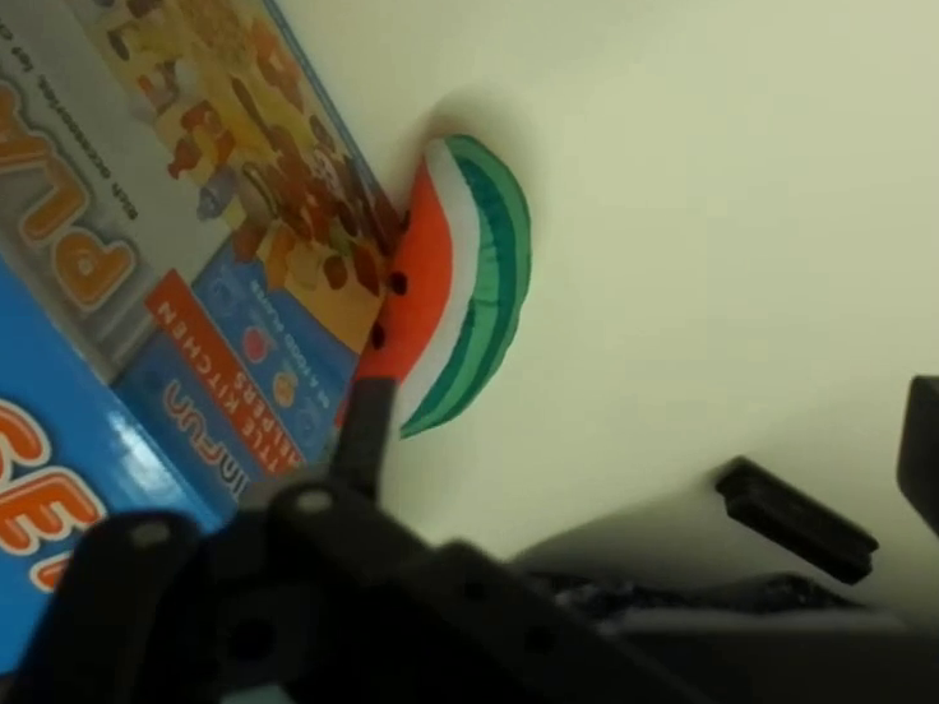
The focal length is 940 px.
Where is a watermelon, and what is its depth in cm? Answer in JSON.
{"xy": [476, 274], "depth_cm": 31.1}
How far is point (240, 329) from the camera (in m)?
0.242
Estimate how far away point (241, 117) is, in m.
0.269
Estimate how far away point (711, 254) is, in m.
0.337
